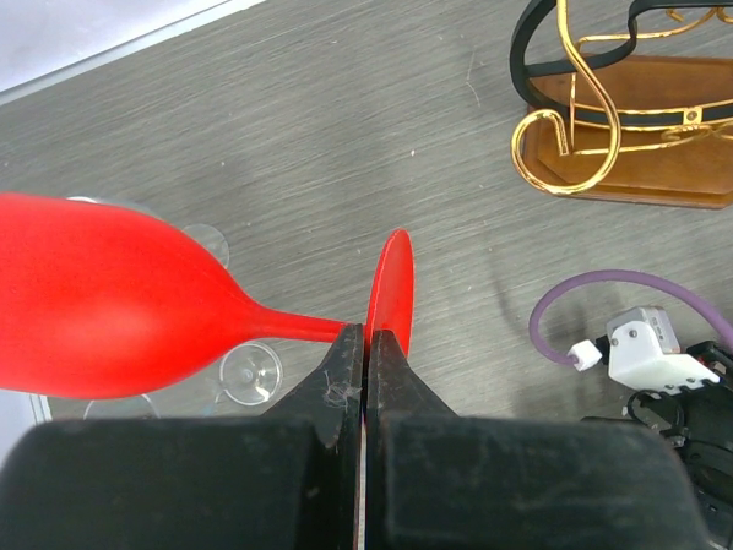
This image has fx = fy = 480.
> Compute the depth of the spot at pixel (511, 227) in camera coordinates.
18.4 in
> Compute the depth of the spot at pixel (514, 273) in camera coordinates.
18.3 in
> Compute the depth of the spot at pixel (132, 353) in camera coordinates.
6.3 in
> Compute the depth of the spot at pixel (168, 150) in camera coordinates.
20.7 in
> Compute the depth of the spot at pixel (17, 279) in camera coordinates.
6.1 in
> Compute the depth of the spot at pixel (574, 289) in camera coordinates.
18.0 in
